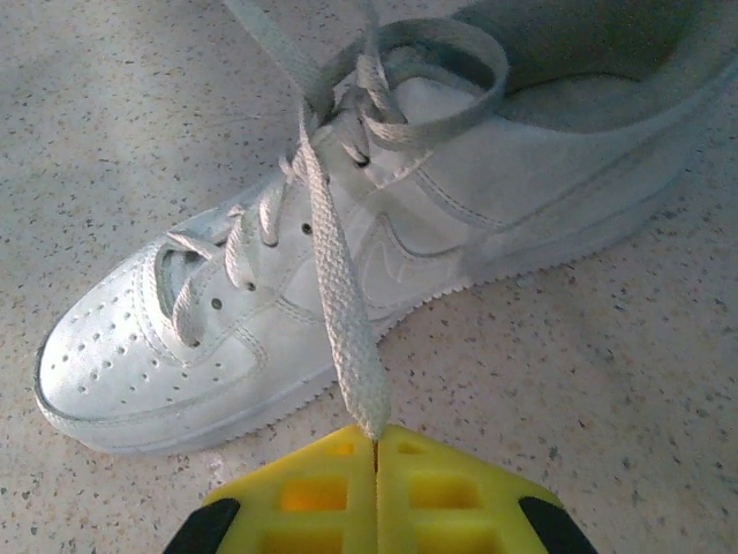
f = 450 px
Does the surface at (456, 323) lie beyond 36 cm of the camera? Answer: No.
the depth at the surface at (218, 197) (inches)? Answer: The camera is 9.7 in from the surface at (218, 197).
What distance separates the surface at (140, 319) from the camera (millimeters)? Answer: Roughly 151 mm from the viewpoint.
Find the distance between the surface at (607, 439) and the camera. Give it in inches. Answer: Estimated at 6.9 in.
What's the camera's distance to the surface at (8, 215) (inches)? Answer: The depth is 10.6 in.
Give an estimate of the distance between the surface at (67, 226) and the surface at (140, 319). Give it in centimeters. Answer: Approximately 15.2 cm.
